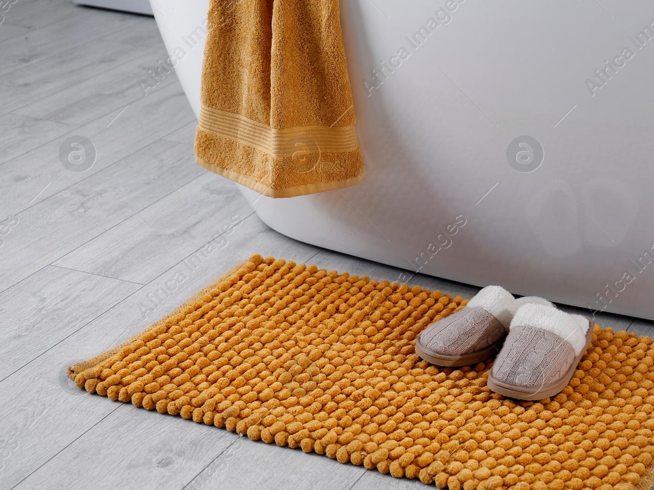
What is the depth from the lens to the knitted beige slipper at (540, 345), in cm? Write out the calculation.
Edges: (558, 309), (520, 399)
True size parallel to the image plane ≈ 14.8 cm
Size in the image = √((558 − 520)² + (399 − 309)²) = 98 px
Focal length ≈ 870 px
Distance = focal length × true size ÷ size in the image = 870 × 14.8 ÷ 98 = 131.4 cm
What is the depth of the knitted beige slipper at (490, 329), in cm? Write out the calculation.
Edges: (415, 350), (554, 306)
True size parallel to the image plane ≈ 23.3 cm
Size in the image = √((554 − 415)² + (350 − 306)²) = 146 px
Distance = focal length × true size ÷ size in the image = 870 × 23.3 ÷ 146 = 138.8 cm
